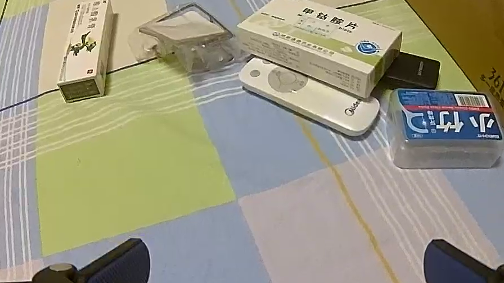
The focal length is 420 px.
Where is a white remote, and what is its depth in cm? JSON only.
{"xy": [309, 97], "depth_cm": 30.7}
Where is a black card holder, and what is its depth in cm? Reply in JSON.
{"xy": [414, 69], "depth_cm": 32.3}
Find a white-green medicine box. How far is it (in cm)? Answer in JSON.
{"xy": [319, 42], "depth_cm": 30.5}
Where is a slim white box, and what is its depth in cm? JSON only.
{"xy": [87, 48], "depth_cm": 33.1}
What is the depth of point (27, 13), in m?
0.410
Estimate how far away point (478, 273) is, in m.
0.098
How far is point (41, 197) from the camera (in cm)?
26.6
